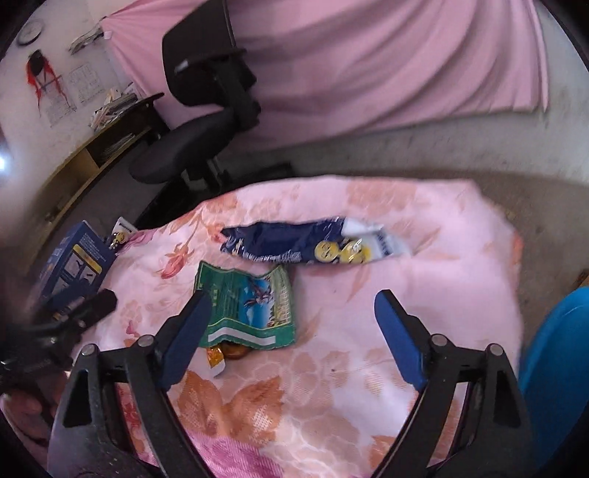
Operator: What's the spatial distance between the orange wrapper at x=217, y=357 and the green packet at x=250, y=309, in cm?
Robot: ~4.2cm
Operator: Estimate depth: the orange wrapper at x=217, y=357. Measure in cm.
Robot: ~12.0cm
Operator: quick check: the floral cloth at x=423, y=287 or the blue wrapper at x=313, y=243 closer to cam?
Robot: the floral cloth
